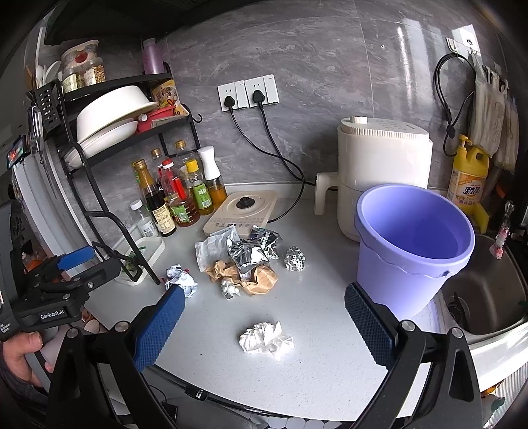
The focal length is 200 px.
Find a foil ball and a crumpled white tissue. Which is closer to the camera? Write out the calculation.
Foil ball: at (294, 259), depth ≈ 38.1 cm
Crumpled white tissue: at (265, 340), depth ≈ 27.8 cm
Compare the depths: 27.8 < 38.1
Closer: crumpled white tissue
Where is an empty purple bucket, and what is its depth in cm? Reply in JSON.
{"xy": [412, 244], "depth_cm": 32.1}
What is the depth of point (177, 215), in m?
0.592
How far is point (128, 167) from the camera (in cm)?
52.8
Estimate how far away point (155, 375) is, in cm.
24.4
